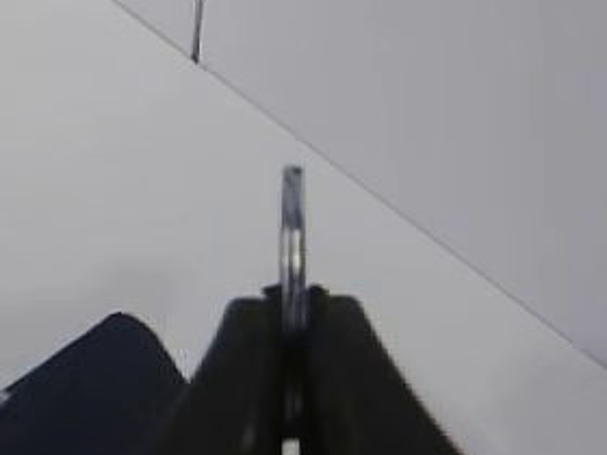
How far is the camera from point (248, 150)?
624mm

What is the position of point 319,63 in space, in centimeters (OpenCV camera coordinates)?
(0.9, -8.9, 57.2)

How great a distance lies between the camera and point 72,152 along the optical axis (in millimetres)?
603

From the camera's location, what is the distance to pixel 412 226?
1.932 ft

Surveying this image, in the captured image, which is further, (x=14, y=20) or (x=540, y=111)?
(x=14, y=20)

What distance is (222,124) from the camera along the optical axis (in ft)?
2.10

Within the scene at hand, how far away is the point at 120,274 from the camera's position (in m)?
0.54

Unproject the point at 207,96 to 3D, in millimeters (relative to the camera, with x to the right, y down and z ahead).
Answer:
(-60, -82, 659)

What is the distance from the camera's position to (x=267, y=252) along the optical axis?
1.841 feet

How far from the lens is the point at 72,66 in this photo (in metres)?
0.67

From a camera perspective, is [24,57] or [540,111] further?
[24,57]

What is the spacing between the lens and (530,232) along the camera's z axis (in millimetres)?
518

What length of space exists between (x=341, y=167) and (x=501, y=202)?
11.1 centimetres

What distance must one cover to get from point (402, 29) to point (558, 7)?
9.1 centimetres

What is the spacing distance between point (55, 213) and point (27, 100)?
106mm

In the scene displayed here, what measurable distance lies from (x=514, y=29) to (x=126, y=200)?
9.09 inches

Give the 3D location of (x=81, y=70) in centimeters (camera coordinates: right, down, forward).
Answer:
(-14.1, -9.9, 66.6)

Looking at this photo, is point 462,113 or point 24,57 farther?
point 24,57

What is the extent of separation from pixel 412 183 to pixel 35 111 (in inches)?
9.11

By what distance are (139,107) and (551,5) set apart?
0.28 m

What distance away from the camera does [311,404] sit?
0.319ft
